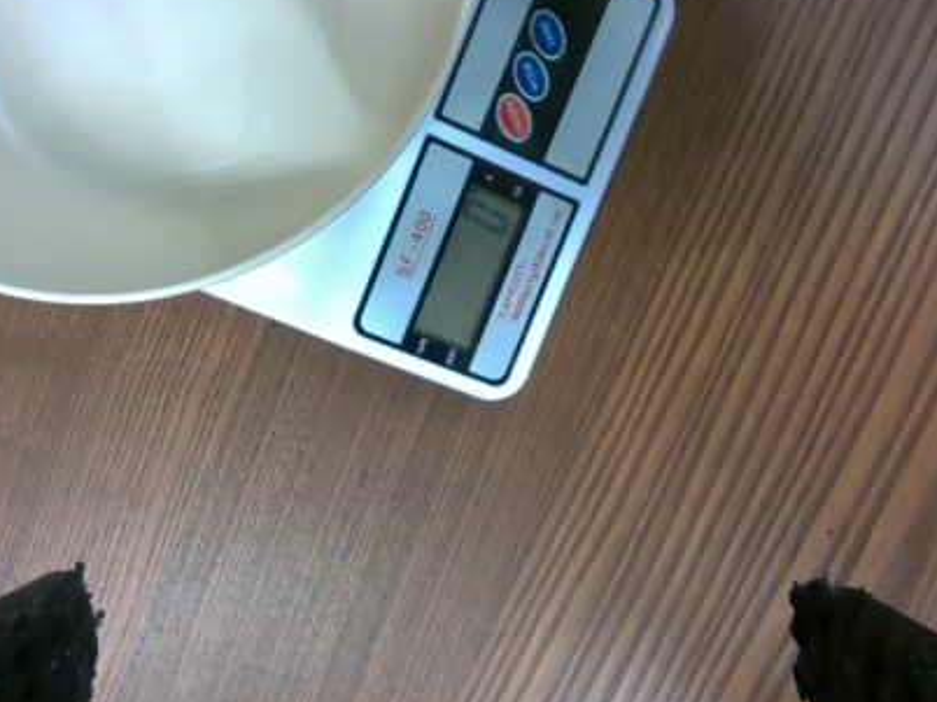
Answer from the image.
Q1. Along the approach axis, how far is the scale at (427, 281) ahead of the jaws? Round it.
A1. About 16 centimeters.

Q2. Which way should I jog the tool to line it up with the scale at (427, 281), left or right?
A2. Left.

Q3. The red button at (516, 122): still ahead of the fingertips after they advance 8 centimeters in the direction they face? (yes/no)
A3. yes

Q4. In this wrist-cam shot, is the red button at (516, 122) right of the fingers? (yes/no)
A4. yes

